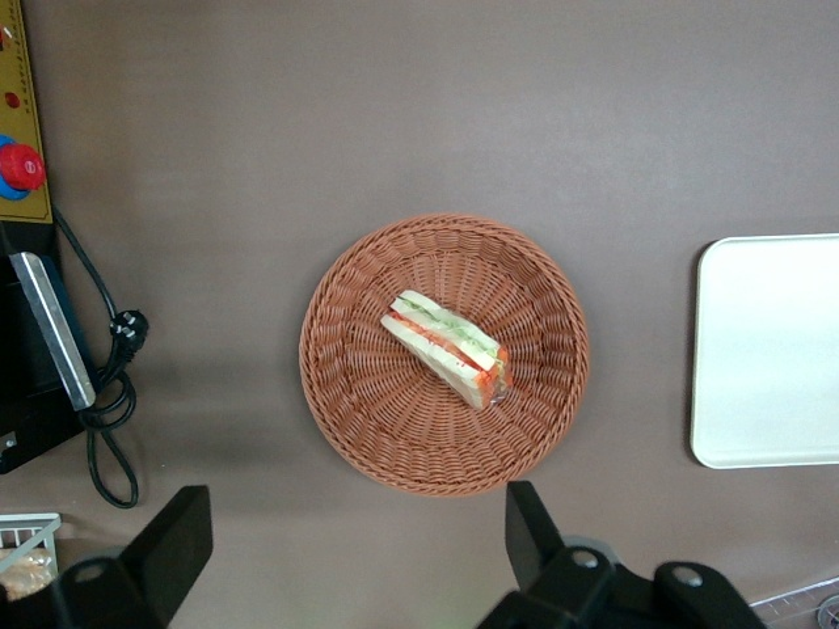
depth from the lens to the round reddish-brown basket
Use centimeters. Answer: 56.7
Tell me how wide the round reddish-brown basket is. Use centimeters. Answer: 29.5
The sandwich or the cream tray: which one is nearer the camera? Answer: sandwich
